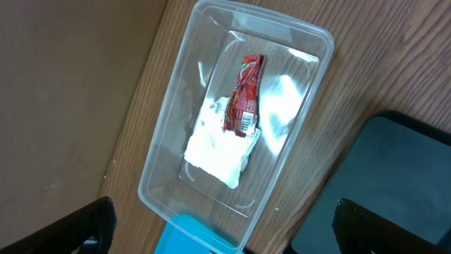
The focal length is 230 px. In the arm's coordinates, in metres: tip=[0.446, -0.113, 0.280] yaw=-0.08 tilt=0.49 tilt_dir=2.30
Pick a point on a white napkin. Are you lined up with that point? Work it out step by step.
White napkin: pixel (218, 150)
Going straight down, the gripper lands at: (290, 132)
Gap right in the image ≈ -0.120 m
Gap up in the image ≈ -0.037 m
Image right, in the arm's axes = (cos(yaw), sin(yaw)) = (cos(-0.08), sin(-0.08)) = (0.997, -0.080)
Image up, in the arm's axes = (-sin(yaw), cos(yaw)) = (0.080, 0.997)
Move = gap right * image right + gap up * image up = -0.120 * (0.997, -0.080) + (-0.037) * (0.080, 0.997) = (-0.123, -0.027) m
Target = tip + move = (0.446, -0.113) + (-0.123, -0.027) = (0.323, -0.140) m
Distance to move = sqrt((-0.123)^2 + (-0.027)^2) = 0.126 m
Lined up (within 0.02 m)? 0.126 >= 0.02, so no
